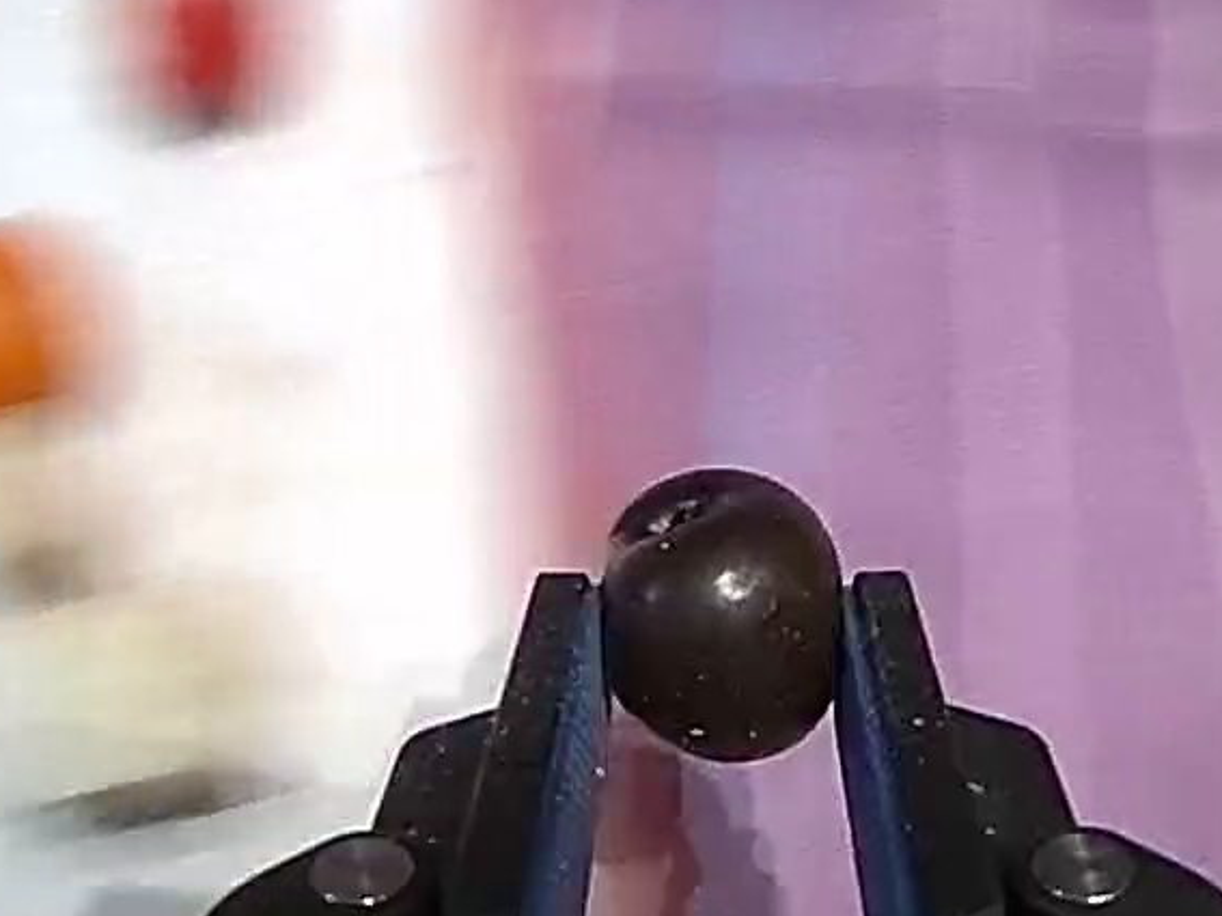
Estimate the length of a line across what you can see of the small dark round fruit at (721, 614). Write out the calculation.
Physical size ≈ 2.9 cm
Edge pixels: (721, 470), (721, 764)
Size in the image = 764 - 470 = 294 px
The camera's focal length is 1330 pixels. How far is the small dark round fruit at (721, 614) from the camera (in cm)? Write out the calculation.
Distance from the camera = focal length · physical size / size in the image = 1330 · 2.9 / 294 = 13.1 cm
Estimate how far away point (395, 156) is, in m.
0.228
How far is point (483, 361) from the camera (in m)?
0.209
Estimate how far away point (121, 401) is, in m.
0.196
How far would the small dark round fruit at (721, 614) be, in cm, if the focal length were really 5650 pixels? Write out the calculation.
Distance from the camera = focal length · physical size / size in the image = 5650 · 2.9 / 294 = 55.7 cm
